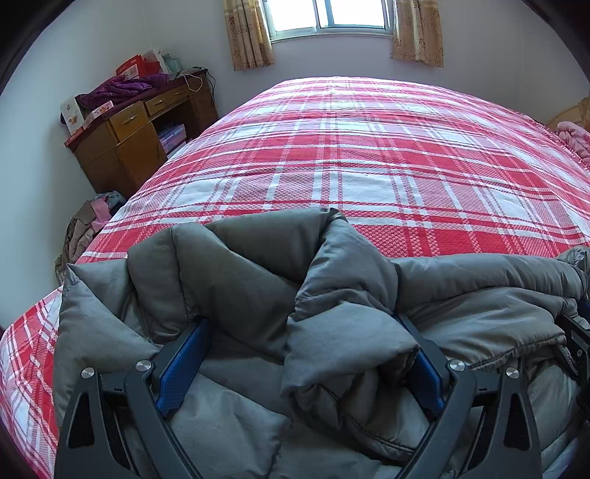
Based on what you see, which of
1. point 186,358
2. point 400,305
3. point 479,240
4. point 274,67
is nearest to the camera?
point 186,358

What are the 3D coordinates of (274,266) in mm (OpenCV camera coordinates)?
(-9, 5, 95)

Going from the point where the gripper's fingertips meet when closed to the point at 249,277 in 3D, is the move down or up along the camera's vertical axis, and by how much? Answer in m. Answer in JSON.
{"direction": "up", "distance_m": 0.026}

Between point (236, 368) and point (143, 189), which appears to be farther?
point (143, 189)

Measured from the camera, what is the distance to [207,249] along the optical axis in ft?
0.301

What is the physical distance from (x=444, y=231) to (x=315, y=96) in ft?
1.613

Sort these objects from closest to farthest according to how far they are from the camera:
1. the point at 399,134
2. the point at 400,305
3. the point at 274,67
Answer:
the point at 400,305 → the point at 399,134 → the point at 274,67

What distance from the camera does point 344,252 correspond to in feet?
0.271

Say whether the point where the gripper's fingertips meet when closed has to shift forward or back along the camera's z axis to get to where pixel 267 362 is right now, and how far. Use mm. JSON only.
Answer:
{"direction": "back", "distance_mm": 42}

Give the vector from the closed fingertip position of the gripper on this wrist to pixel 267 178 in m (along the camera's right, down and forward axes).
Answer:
(-0.026, -0.104, 0.067)

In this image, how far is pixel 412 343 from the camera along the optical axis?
65mm

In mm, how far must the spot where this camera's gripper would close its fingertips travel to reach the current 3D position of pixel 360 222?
72

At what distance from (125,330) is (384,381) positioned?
0.377 feet

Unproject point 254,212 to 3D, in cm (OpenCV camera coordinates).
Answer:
(-3.2, -3.2, 16.7)

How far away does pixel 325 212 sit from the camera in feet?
0.311

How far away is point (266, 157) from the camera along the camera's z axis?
8.98 inches

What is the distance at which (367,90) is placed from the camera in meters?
0.482

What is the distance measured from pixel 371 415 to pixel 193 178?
26.2 cm

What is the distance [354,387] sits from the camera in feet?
0.217

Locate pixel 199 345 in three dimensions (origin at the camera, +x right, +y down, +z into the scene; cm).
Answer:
(-4.2, 3.9, 8.8)

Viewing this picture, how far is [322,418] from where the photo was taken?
0.214 feet

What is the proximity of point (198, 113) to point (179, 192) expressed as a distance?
1714 millimetres

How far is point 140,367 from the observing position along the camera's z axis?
0.061 metres

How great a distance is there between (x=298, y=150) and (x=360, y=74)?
1656 millimetres

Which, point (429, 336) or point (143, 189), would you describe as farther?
point (143, 189)

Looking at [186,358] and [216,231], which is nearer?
[186,358]

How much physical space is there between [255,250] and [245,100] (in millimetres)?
2001
